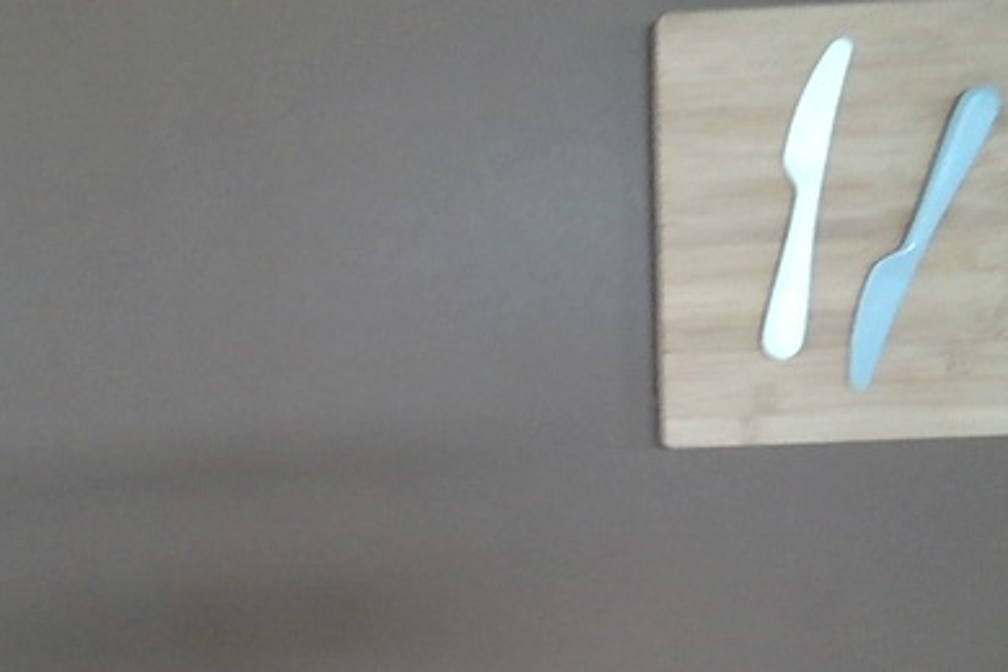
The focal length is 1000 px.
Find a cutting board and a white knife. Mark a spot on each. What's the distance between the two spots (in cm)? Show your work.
Cutting board: pixel (1006, 347), depth ≈ 56.0 cm
White knife: pixel (818, 107), depth ≈ 54.1 cm
Difference in the image plane ≈ 17.2 cm
Depth difference = 56.0 - 54.1 = 1.9 cm
Distance = sqrt(difference in the image plane^2 + depth difference^2) = sqrt(17.2^2 + 1.9^2) = 17.3 cm
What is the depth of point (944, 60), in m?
0.537
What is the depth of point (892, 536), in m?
0.589
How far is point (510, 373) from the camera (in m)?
0.583
